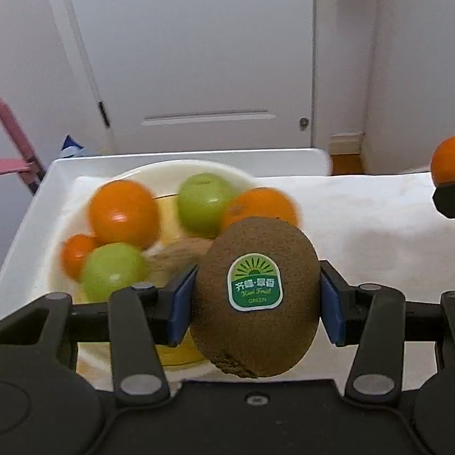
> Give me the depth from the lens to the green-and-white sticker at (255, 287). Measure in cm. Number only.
12.5
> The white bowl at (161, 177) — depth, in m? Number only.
0.354
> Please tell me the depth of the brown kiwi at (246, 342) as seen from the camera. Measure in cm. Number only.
12.0
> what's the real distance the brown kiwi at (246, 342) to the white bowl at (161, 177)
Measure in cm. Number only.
25.5
